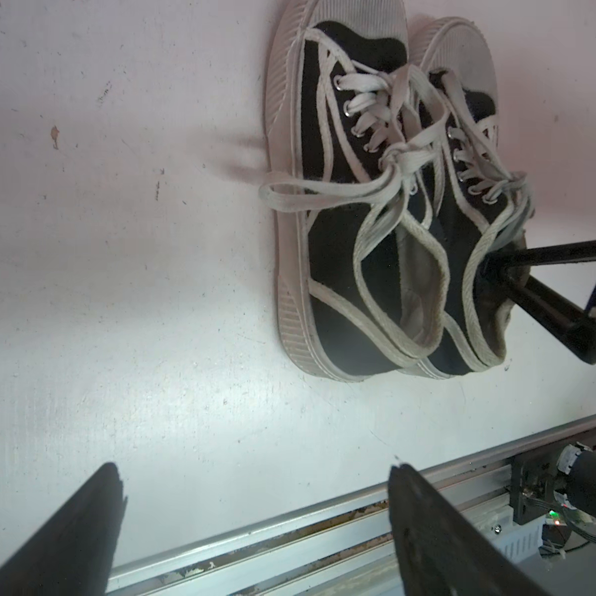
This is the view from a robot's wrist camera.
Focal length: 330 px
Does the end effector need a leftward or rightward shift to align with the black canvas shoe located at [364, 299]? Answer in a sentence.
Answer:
In the photo, the black canvas shoe located at [364, 299] is found to the right of the gripper.
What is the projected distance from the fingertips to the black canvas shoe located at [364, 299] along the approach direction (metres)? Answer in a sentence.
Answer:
The forward offset of the black canvas shoe located at [364, 299] from the gripper's fingertips along the tool axis is 0.091 metres.
